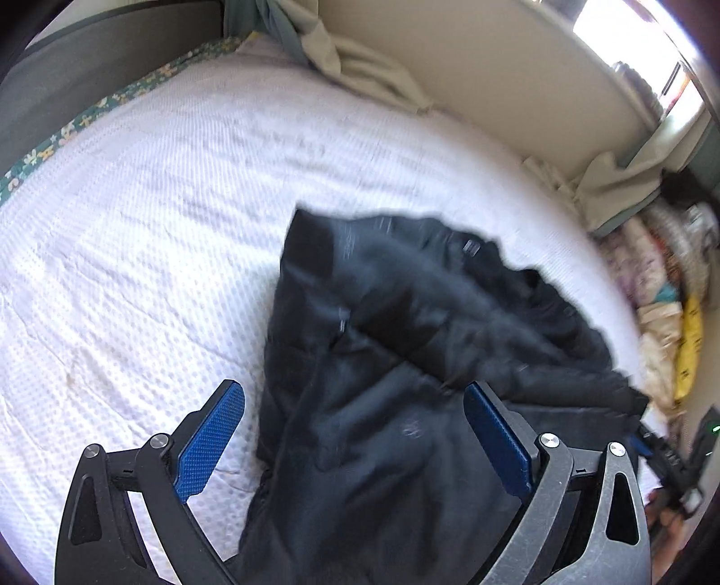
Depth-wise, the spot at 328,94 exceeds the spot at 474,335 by 261 mm.
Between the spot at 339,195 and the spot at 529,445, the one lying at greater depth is the spot at 339,195.
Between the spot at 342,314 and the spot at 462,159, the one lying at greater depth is the spot at 462,159.
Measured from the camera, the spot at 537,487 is 46 mm away.
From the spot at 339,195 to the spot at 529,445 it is 296 mm.
